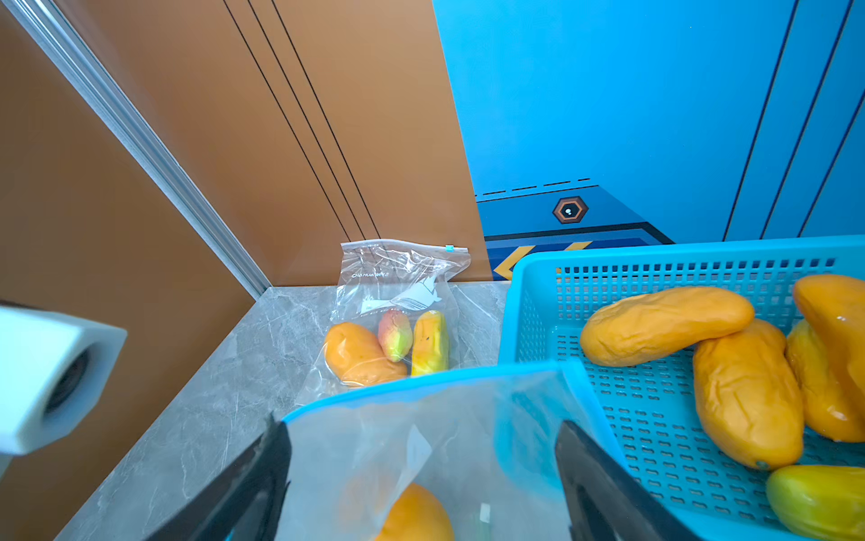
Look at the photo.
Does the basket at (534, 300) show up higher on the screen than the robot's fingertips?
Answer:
yes
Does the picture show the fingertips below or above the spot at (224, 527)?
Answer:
above
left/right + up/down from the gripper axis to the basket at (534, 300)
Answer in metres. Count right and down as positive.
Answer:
(0.144, 0.130)
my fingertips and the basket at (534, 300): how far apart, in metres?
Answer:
0.340
